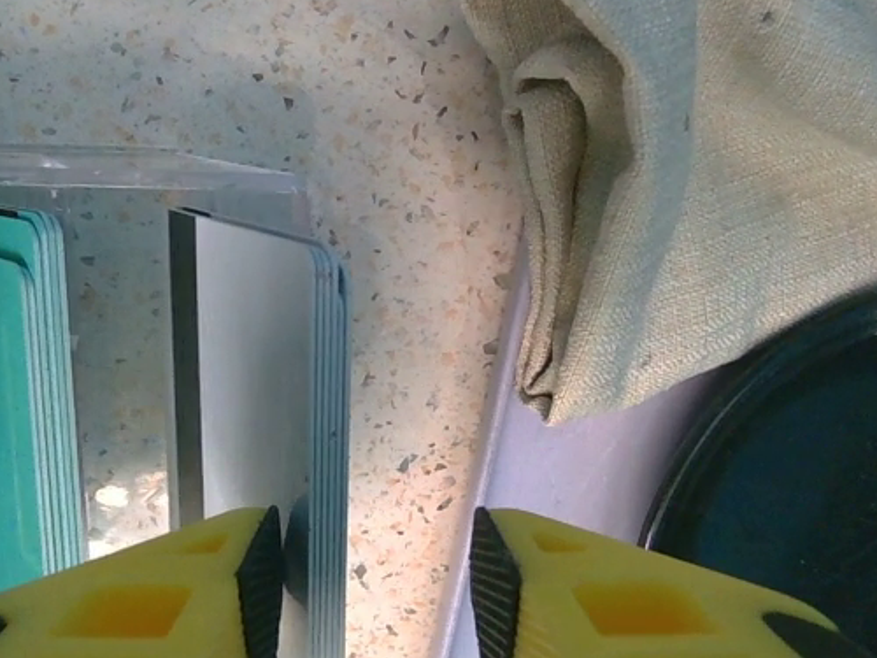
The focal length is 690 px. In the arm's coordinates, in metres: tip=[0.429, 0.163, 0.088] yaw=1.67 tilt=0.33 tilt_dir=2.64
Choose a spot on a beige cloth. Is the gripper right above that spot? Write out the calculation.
Beige cloth: pixel (714, 104)
Going straight down, the gripper lands at: (315, 373)
Offset right in the picture ≈ 0.086 m
Offset up in the picture ≈ 0.062 m
Picture right, in the arm's axes = (cos(yaw), sin(yaw)) = (cos(1.67), sin(1.67)) = (-0.099, 0.995)
Picture up, in the arm's axes = (-sin(yaw), cos(yaw)) = (-0.995, -0.099)
Move = offset right × picture right + offset up × picture up = 0.086 × (-0.099, 0.995) + 0.062 × (-0.995, -0.099) = (-0.070, 0.079) m
Target = tip + move = (0.429, 0.163) + (-0.070, 0.079) = (0.359, 0.242) m
Distance to move = √((-0.070)² + 0.079²) = 0.106 m
Lined up (within 0.02 m)? 0.106 ≥ 0.02, so no
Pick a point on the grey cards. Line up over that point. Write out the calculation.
Grey cards: pixel (251, 367)
Going straight down, the gripper lands at: (315, 373)
Offset right in the picture ≈ -0.015 m
Offset up in the picture ≈ 0.022 m
Picture right, in the arm's axes = (cos(yaw), sin(yaw)) = (cos(1.67), sin(1.67)) = (-0.099, 0.995)
Picture up, in the arm's axes = (-sin(yaw), cos(yaw)) = (-0.995, -0.099)
Move = offset right × picture right + offset up × picture up = -0.015 × (-0.099, 0.995) + 0.022 × (-0.995, -0.099) = (-0.020, -0.017) m
Target = tip + move = (0.429, 0.163) + (-0.020, -0.017) = (0.409, 0.146) m
Distance to move = √((-0.020)² + (-0.017)²) = 0.026 m
Lined up already (within 0.02 m)? 0.026 ≥ 0.02, so no
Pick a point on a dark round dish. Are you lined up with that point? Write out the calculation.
Dark round dish: pixel (802, 455)
Going straight down, the gripper lands at: (315, 373)
Offset right in the picture ≈ 0.128 m
Offset up in the picture ≈ -0.027 m
Picture right, in the arm's axes = (cos(yaw), sin(yaw)) = (cos(1.67), sin(1.67)) = (-0.099, 0.995)
Picture up, in the arm's axes = (-sin(yaw), cos(yaw)) = (-0.995, -0.099)
Move = offset right × picture right + offset up × picture up = 0.128 × (-0.099, 0.995) + (-0.027) × (-0.995, -0.099) = (0.014, 0.130) m
Target = tip + move = (0.429, 0.163) + (0.014, 0.130) = (0.443, 0.293) m
Distance to move = √(0.014² + 0.130²) = 0.131 m
Lined up (within 0.02 m)? 0.131 ≥ 0.02, so no
